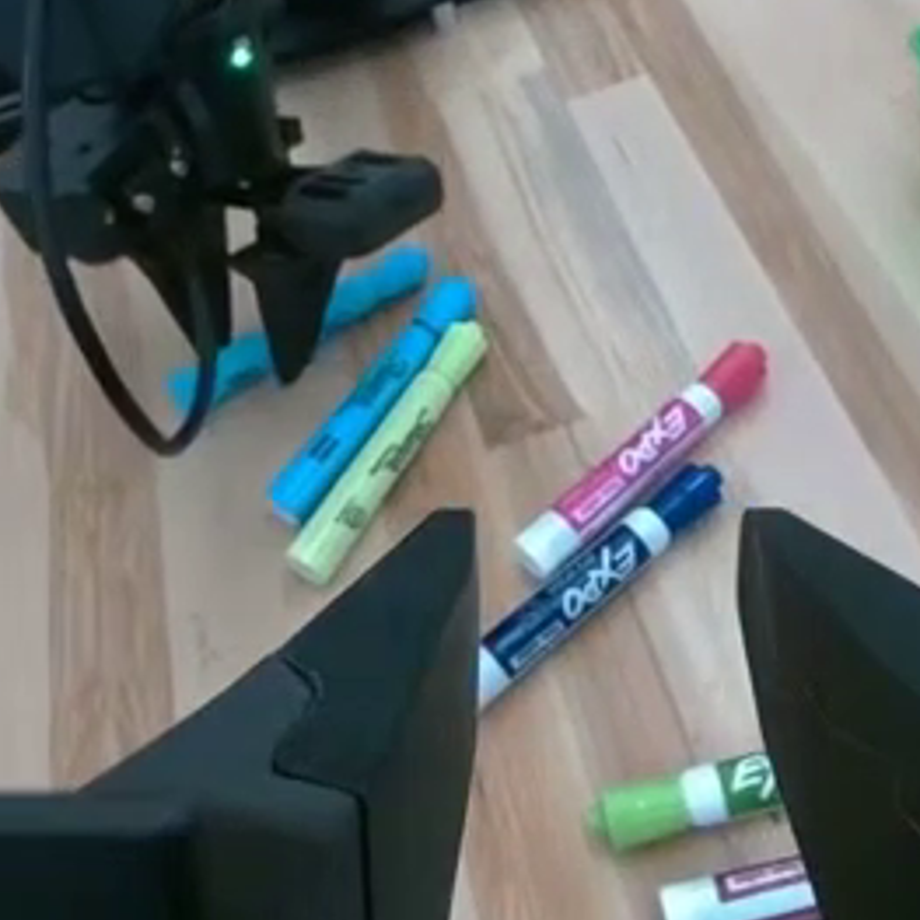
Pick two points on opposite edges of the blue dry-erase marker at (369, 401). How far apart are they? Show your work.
True size ≈ 12.0 cm
Endpoints: (280, 511), (466, 284)
Apparent size = √((466 − 280)² + (511 − 284)²) = 293 px
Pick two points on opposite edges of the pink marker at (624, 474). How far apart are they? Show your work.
True size ≈ 12.0 cm
Endpoints: (524, 566), (760, 352)
Apparent size = √((760 − 524)² + (566 − 352)²) = 319 px
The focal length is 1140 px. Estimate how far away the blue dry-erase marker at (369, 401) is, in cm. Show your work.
Depth = focal length × true size / apparent size = 1140 × 12.0 / 293 = 46.7 cm
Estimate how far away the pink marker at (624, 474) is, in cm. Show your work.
Depth = focal length × true size / apparent size = 1140 × 12.0 / 319 = 42.9 cm
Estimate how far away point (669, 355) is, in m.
0.452
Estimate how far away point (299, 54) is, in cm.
61.1
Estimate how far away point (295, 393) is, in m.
0.475
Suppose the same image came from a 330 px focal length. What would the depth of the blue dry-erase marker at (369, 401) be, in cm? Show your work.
Depth = focal length × true size / apparent size = 330 × 12.0 / 293 = 13.5 cm
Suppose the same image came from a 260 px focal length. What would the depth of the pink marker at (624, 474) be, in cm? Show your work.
Depth = focal length × true size / apparent size = 260 × 12.0 / 319 = 9.8 cm
